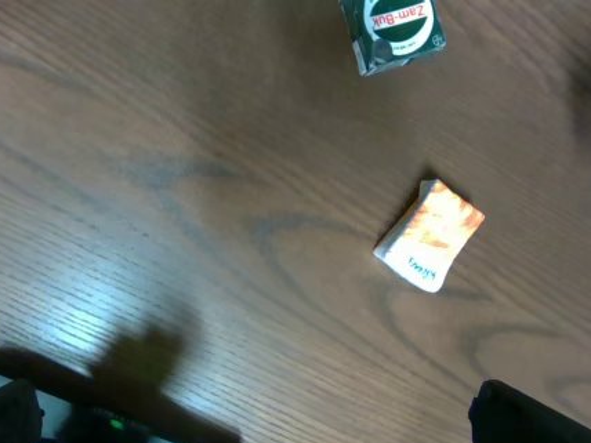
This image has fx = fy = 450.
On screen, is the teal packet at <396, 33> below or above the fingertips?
above
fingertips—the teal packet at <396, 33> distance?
about 12.4 inches
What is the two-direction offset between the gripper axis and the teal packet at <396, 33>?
right by 4.2 inches; up by 2.8 inches
